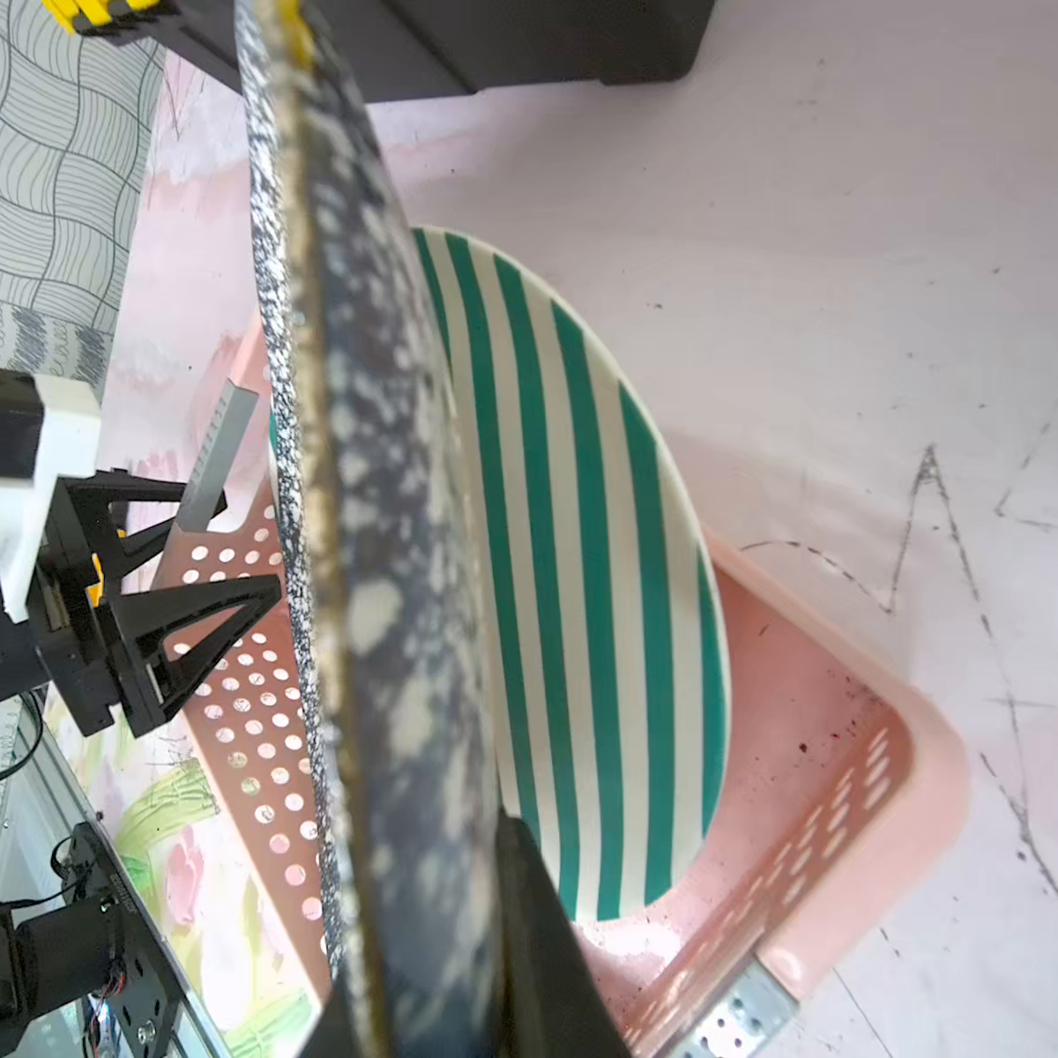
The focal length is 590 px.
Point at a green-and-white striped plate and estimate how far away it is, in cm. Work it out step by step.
Pixel: (610, 681)
Opposite edges: (545, 284), (643, 906)
Apparent size = √((643 − 545)² + (906 − 284)²) = 630 px
Actual size ≈ 17.9 cm
Depth = focal length × actual size ÷ apparent size = 590 × 17.9 ÷ 630 = 16.8 cm
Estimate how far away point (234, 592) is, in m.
0.283
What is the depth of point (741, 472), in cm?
21.9
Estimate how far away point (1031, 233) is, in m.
0.174
